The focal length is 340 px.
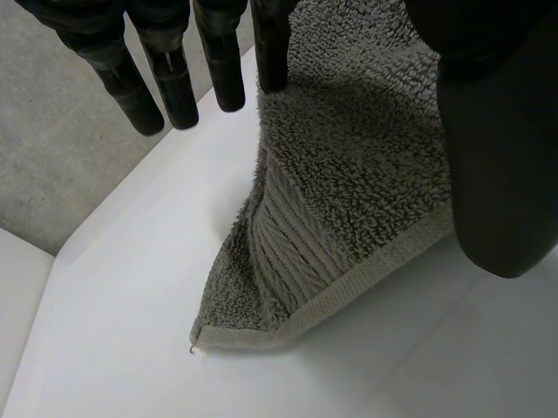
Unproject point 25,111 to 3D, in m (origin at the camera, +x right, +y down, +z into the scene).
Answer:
(-0.361, -0.143, 0.482)

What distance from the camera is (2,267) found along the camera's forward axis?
0.451 metres

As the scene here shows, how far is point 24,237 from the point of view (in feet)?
1.769

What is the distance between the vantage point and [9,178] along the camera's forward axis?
1.650ft

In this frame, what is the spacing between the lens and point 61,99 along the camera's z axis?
49.4 centimetres

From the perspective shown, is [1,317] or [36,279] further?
[36,279]

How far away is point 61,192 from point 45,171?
0.038m

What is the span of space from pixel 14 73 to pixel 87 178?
167 mm

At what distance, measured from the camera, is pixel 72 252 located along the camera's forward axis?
1.575 ft

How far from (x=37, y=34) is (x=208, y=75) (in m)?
0.234

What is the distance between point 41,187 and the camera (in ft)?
1.719

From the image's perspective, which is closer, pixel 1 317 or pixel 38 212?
pixel 1 317

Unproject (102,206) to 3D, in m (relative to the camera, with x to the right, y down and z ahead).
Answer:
(-0.283, -0.008, 0.543)

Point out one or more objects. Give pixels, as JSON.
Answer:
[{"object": "towel", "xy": [349, 192]}]

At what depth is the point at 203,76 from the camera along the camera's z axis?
557 millimetres

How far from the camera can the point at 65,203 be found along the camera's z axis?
1.788 feet

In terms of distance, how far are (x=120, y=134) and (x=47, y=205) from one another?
161 mm
